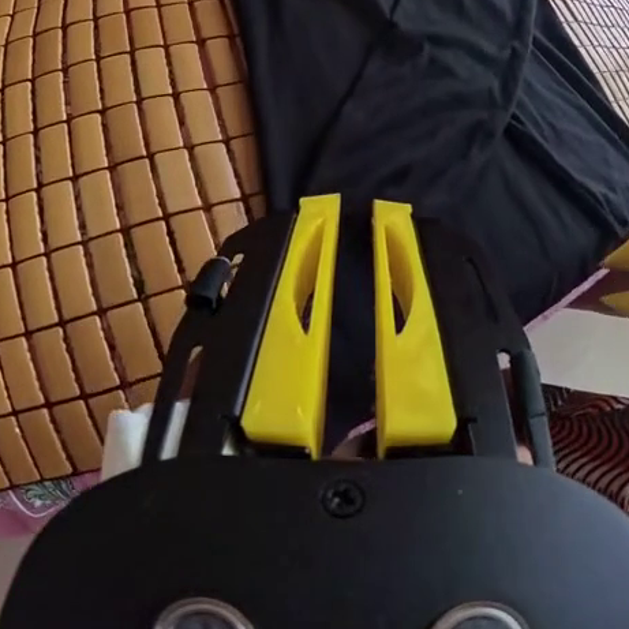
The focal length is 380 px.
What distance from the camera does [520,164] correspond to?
0.290 m

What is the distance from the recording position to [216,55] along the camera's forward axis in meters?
0.245

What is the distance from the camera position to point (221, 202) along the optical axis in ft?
0.805

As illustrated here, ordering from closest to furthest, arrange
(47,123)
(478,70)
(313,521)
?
1. (313,521)
2. (47,123)
3. (478,70)

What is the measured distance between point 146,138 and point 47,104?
0.088 meters

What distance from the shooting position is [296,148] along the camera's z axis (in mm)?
254

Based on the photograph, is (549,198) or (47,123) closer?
(47,123)

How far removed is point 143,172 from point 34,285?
0.346 feet

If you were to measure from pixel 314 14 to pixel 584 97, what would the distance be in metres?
0.331

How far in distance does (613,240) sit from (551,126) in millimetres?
137

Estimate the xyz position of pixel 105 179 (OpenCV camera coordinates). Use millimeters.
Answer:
(-143, -81, 227)

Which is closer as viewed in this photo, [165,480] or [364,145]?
[165,480]

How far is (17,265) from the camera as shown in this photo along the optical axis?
0.702 feet

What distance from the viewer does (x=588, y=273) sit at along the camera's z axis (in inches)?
12.23

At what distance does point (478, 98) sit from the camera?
28.1 centimetres

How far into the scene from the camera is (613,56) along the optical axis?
36.4 cm

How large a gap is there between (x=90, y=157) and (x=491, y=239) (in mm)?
309

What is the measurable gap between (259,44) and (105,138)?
139mm

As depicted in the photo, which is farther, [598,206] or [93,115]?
[598,206]

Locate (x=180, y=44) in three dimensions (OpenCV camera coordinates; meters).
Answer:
(-0.113, -0.200, 0.238)

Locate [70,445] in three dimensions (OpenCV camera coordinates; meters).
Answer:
(-0.154, 0.092, 0.219)

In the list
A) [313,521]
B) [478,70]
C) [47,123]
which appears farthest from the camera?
[478,70]

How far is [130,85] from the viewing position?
0.752 ft
